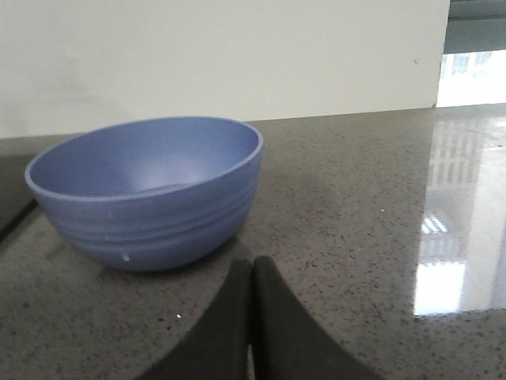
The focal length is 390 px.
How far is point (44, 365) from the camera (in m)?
0.20
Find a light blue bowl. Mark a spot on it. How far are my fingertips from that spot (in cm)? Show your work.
Where the fingertips would meet: at (258, 287), depth ~ 11.7 cm
Light blue bowl: at (148, 211), depth ~ 19.5 cm
Forward = object depth - fingertip depth = 19.5 - 11.7 = 7.8 cm
Right of the fingertips ~ -5.5 cm
Down from the fingertips ~ -1.7 cm
Straight-line distance = sqrt(forward**2 + right**2 + down**2) = sqrt(7.8**2 + (-5.5)**2 + (-1.7)**2) = 9.7 cm
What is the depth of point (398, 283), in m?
0.23
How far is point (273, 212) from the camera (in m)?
0.32
